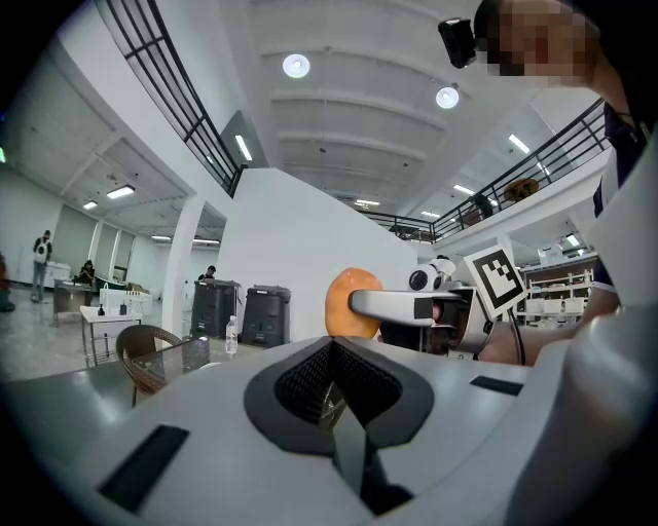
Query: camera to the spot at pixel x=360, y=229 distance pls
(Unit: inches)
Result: 111.6in
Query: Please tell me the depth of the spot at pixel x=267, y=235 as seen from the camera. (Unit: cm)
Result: 271.2cm
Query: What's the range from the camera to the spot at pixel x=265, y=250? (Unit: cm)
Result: 266.4cm
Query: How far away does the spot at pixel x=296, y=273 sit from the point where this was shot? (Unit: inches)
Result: 103.3in
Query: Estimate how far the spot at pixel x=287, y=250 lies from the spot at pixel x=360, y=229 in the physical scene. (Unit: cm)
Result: 138.6cm
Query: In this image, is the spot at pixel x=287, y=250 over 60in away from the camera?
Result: Yes
